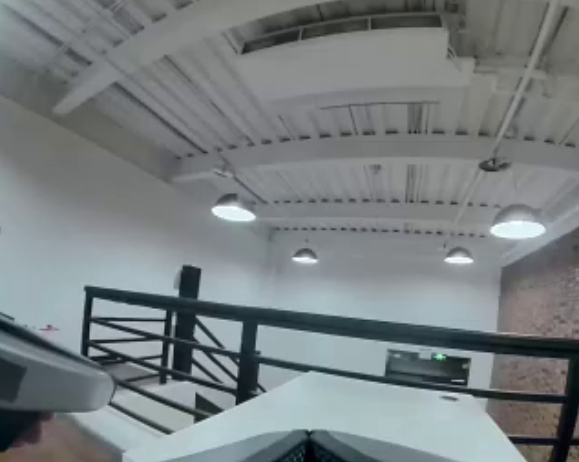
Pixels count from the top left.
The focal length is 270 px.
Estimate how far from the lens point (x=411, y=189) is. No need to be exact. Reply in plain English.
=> In this image, the depth of point (x=411, y=189) is roughly 4.3 meters.
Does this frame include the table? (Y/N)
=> Y
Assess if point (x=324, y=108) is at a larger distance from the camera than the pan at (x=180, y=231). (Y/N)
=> I can't find the pan in this picture.
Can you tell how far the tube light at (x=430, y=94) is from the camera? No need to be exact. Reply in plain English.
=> I don't see any tube light in this image.
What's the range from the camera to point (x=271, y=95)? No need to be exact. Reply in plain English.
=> From the viewpoint of this photo, point (x=271, y=95) is 2.4 meters away.
